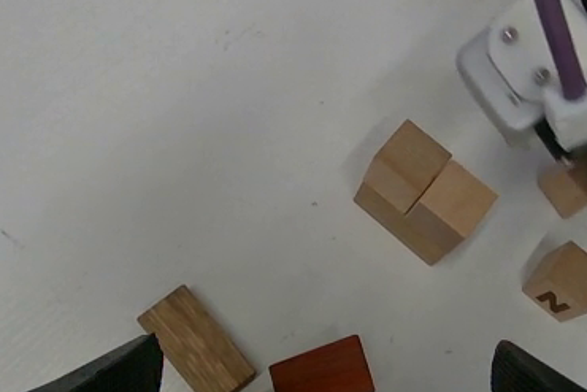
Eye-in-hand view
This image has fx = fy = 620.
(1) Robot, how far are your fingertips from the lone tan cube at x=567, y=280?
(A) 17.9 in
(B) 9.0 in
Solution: (B)
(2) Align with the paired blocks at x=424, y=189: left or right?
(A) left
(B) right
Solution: (B)
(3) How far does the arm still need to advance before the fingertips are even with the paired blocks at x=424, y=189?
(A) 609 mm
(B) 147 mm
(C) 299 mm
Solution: (B)
